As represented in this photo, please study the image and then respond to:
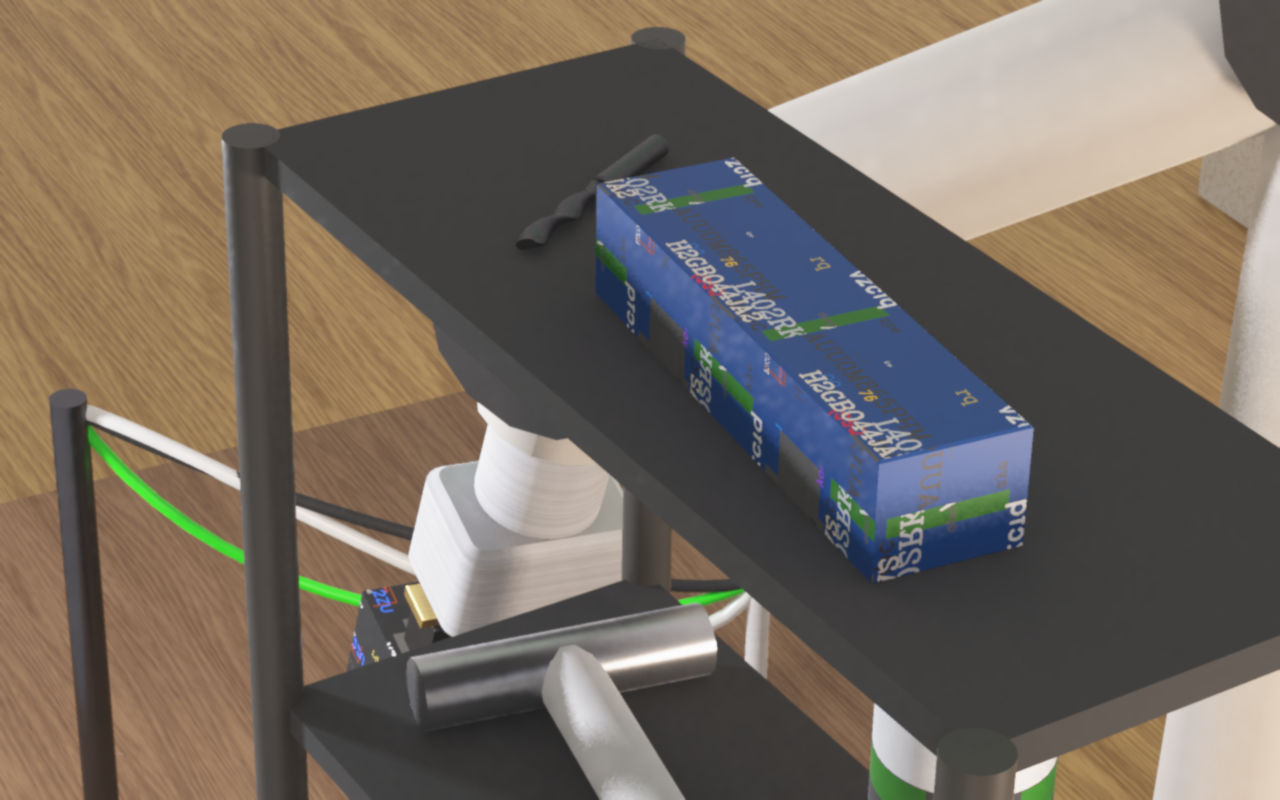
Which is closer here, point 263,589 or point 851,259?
point 851,259

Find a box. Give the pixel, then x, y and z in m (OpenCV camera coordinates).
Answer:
[813,370], at (0.046, -0.008, 0.848)

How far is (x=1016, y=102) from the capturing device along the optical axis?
1132 mm

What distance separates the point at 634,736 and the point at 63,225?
10.607ft

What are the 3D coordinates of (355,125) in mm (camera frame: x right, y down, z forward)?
(-94, -91, 1060)

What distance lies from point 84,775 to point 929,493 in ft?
3.280

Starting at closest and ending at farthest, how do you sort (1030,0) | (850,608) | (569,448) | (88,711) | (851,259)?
(850,608) < (851,259) < (569,448) < (88,711) < (1030,0)

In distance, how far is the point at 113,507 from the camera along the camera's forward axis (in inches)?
84.02

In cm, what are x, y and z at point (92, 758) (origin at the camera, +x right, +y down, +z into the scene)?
(-29.5, 19.3, 172.1)

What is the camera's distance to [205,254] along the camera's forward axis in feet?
13.665

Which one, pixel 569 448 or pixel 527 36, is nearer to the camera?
pixel 569 448

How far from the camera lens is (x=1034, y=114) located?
113.0 centimetres

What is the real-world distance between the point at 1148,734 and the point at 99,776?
176.9 cm

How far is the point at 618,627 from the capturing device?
1160mm

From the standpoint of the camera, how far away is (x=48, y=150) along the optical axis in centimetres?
442.2

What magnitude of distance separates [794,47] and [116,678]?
115.81 inches

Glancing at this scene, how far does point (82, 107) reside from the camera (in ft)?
14.909

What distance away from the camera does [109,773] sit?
5.673 ft
